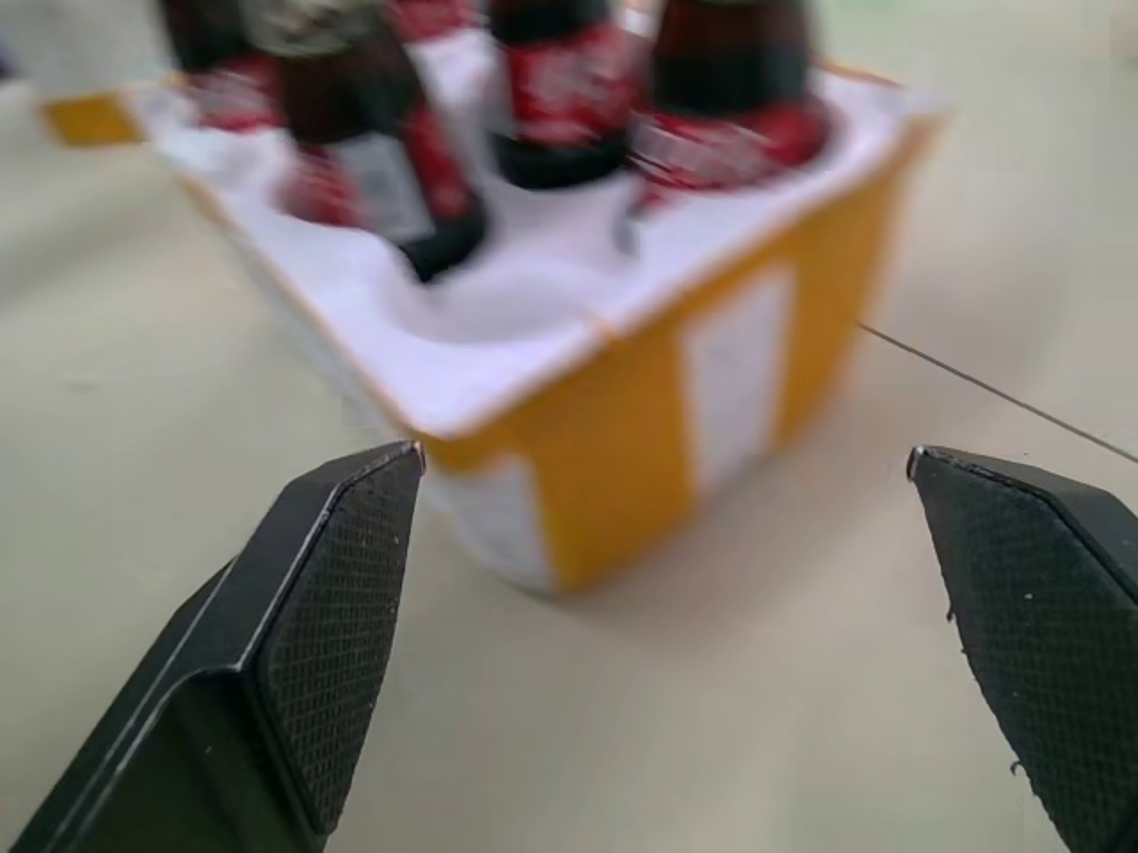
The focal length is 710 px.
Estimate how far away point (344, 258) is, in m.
0.197
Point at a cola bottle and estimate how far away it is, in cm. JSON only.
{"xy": [381, 173], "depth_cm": 20.4}
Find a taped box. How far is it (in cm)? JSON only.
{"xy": [546, 382], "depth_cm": 14.9}
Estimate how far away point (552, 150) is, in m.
0.238
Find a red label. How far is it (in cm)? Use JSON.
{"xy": [571, 87], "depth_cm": 22.7}
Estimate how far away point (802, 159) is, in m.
0.181
